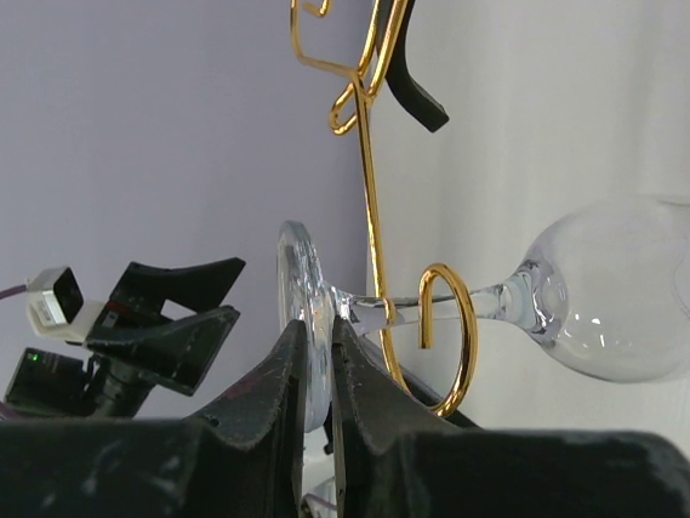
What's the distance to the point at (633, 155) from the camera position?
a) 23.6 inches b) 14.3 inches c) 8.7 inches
b
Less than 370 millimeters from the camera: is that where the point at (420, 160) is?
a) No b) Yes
a
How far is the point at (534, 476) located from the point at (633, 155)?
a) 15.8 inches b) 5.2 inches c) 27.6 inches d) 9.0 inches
a
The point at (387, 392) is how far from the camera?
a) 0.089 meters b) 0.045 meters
a
